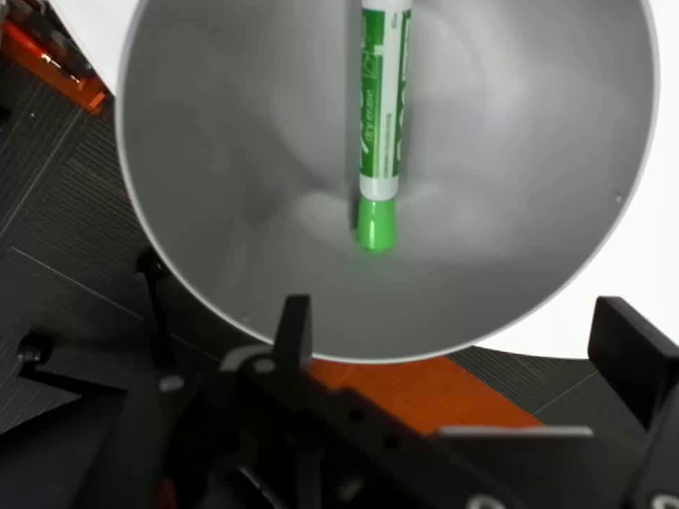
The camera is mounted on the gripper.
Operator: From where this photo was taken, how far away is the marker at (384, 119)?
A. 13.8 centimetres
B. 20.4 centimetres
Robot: B. 20.4 centimetres
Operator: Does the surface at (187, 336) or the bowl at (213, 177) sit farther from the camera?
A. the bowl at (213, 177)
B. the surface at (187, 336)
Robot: B. the surface at (187, 336)
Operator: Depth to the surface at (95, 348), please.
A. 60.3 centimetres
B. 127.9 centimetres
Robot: B. 127.9 centimetres
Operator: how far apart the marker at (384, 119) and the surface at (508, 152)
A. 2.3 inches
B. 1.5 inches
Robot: A. 2.3 inches
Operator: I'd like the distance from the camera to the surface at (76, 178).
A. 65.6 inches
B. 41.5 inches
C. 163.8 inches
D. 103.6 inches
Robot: B. 41.5 inches
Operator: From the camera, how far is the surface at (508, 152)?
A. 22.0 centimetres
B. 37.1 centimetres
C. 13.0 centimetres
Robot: A. 22.0 centimetres
